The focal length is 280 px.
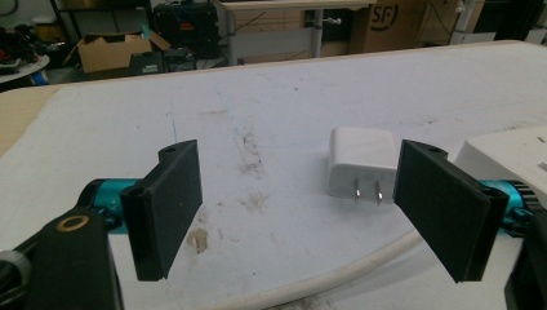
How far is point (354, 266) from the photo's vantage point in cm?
13.9

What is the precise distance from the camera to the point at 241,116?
0.28m

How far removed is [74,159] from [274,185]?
16.3cm

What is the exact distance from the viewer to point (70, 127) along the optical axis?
10.41 inches

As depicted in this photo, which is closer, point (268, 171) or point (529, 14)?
point (268, 171)

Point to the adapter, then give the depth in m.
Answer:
(360,160), 0.174 m

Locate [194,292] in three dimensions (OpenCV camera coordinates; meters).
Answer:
(-0.038, 0.066, 0.134)

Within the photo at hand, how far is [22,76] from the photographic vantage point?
1.97m

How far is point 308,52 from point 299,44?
0.09 m

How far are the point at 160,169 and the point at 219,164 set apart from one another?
0.14m

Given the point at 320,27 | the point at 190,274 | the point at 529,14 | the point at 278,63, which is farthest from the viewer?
the point at 320,27

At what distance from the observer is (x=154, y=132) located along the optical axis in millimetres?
257

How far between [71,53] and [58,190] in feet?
9.06

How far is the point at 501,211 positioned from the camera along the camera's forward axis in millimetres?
66

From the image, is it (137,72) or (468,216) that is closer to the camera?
(468,216)

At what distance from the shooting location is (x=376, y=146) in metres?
0.19

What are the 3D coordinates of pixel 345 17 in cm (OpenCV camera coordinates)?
(64.8, -124.7, 252.8)

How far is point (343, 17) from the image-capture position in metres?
2.51

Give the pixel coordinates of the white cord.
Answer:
(336, 274)
